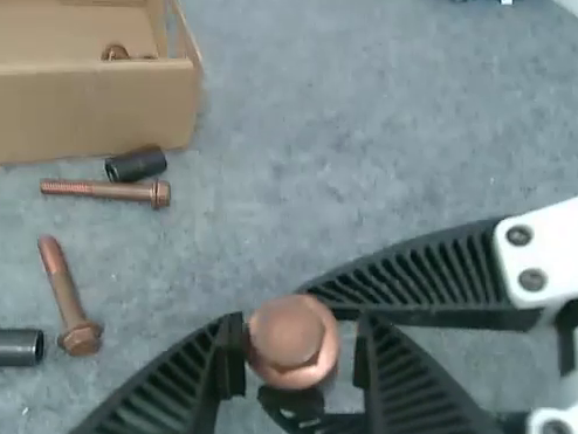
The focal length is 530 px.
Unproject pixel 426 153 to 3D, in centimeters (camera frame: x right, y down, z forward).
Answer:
(10.6, -4.8, 41.1)

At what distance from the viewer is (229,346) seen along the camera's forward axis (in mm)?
114

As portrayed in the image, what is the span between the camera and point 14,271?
277mm

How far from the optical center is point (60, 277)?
269 millimetres

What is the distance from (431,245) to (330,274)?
0.089 feet

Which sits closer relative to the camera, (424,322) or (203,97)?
(424,322)

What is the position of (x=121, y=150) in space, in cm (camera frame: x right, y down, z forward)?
(-10.9, -4.3, 34.3)

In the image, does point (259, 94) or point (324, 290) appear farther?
point (259, 94)

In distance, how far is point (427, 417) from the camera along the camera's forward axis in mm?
89

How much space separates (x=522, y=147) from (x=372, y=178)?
0.484 ft

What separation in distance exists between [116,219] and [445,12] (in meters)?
0.430

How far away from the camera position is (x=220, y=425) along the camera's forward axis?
0.248 metres

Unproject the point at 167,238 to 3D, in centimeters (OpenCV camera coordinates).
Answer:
(-7.2, 1.2, 31.1)

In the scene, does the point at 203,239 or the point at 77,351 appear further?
the point at 203,239

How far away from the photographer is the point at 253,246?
320 millimetres

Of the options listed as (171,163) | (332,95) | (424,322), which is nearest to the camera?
(424,322)

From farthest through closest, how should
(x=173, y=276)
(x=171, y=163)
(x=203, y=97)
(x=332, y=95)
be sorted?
(x=332, y=95), (x=203, y=97), (x=171, y=163), (x=173, y=276)

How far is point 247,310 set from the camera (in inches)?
11.47

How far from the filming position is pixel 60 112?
307 mm

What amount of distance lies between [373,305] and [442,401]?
0.042 m

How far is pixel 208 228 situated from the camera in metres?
0.321

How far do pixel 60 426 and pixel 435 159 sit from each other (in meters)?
0.311

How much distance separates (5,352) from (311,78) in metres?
0.311
